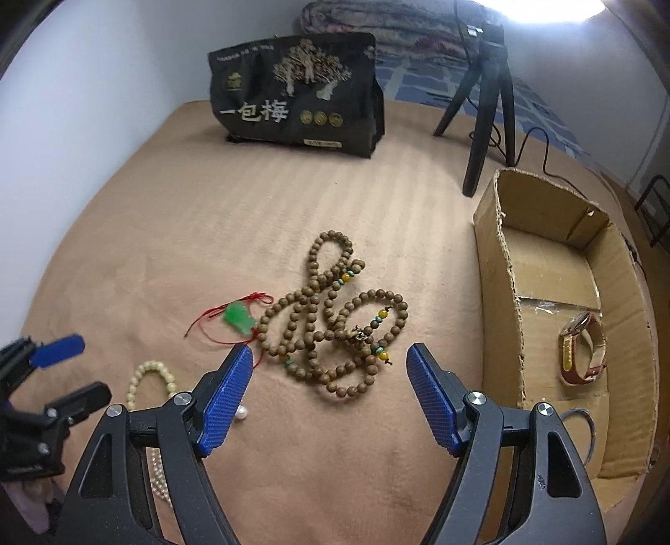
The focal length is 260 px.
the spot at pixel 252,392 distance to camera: 15 centimeters
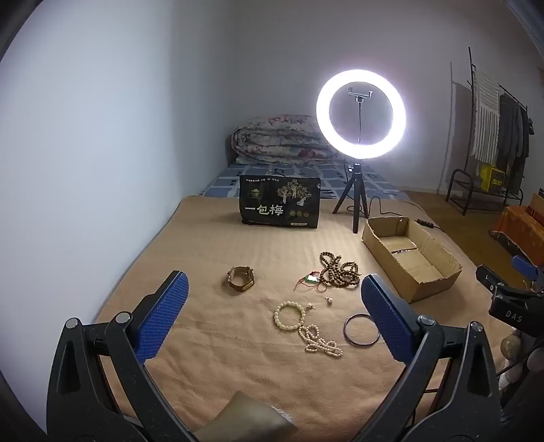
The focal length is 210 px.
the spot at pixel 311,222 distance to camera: 61 centimeters
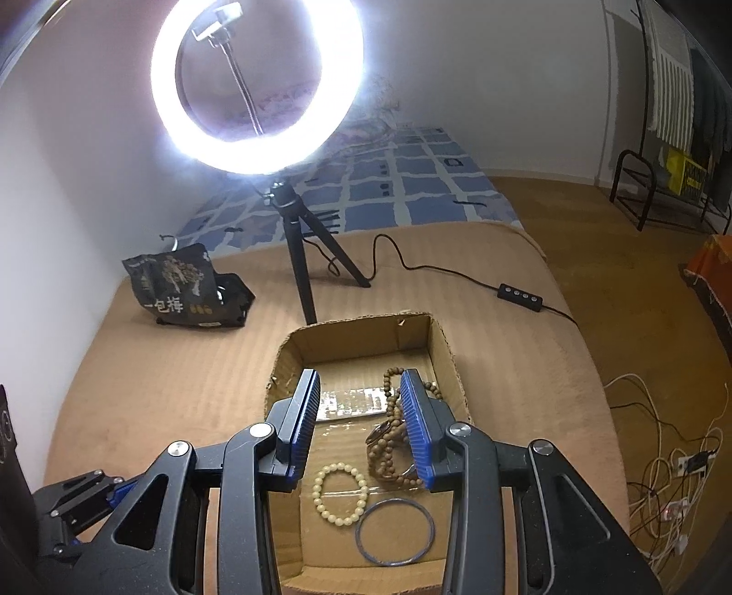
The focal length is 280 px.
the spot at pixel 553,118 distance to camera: 106 centimeters
